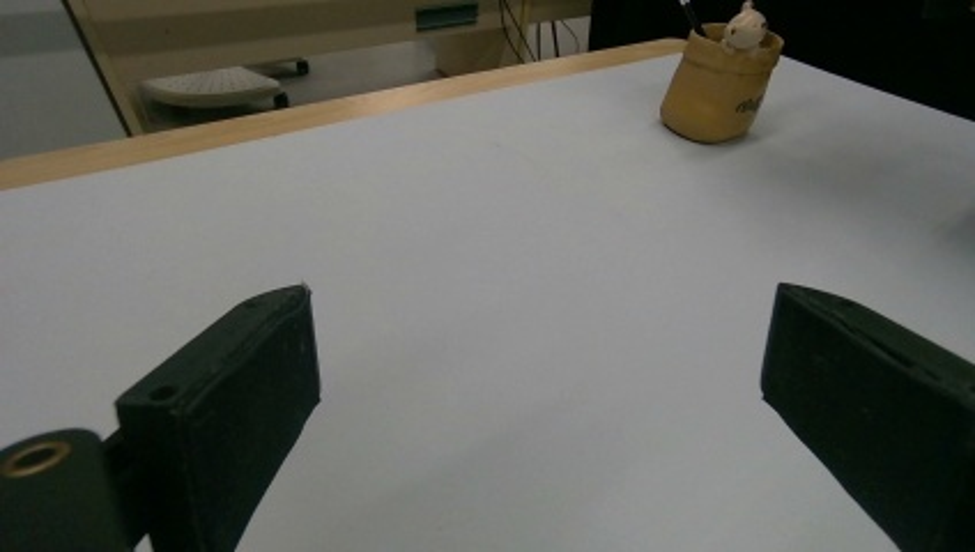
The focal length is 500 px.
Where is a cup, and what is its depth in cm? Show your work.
Location: (718, 83)
Opposite edges: (680, 65), (763, 99)
Span in the image = √((763 − 680)² + (99 − 65)²) = 90 px
True span ≈ 7.4 cm
Depth = focal length × true span / span in the image = 500 × 7.4 / 90 = 41.1 cm
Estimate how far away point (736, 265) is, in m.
0.30
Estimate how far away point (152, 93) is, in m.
1.66
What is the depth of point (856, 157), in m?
0.42
